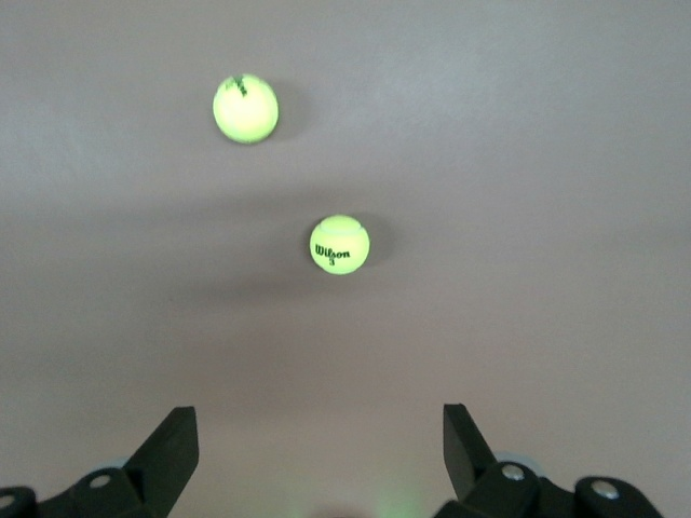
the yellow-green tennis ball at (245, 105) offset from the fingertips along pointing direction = 28.1 cm
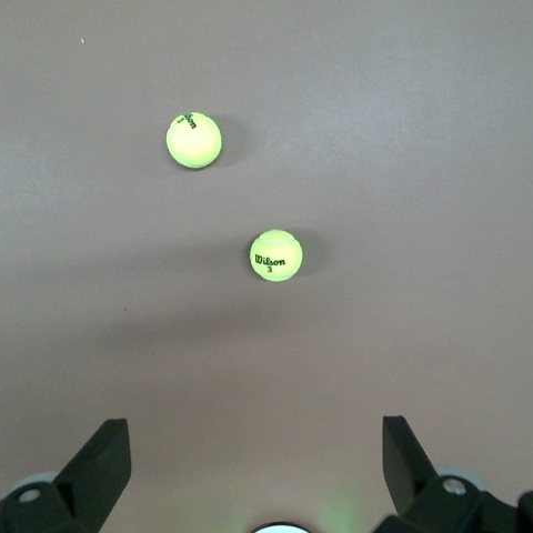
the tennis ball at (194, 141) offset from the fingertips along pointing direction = 37.6 cm
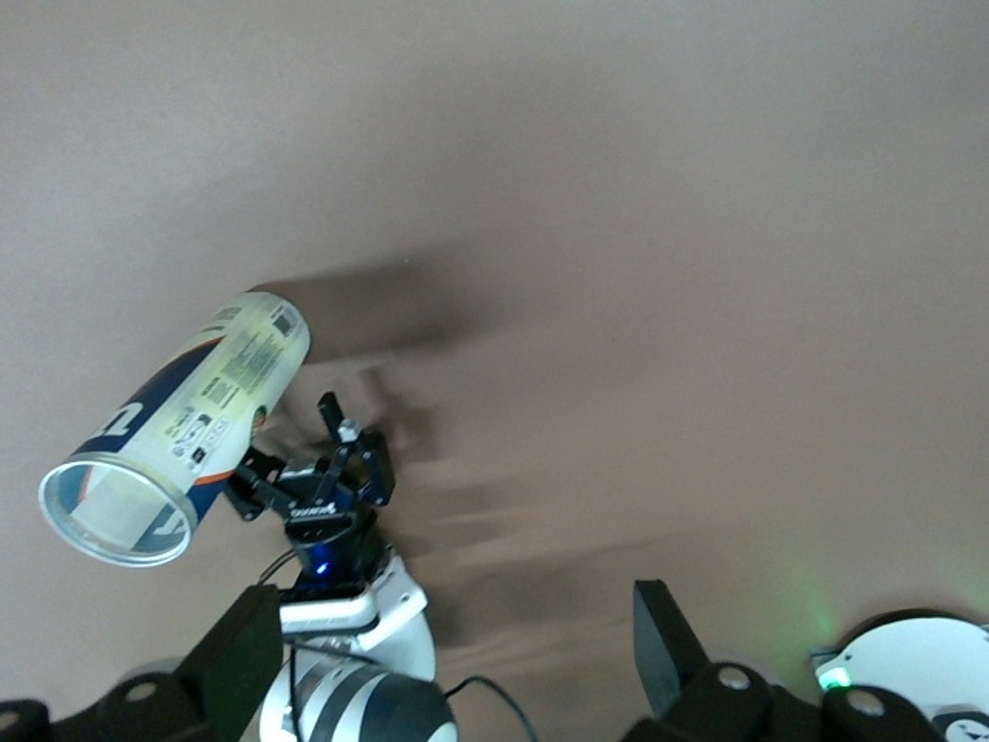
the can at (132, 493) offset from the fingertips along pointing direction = 19.3 cm
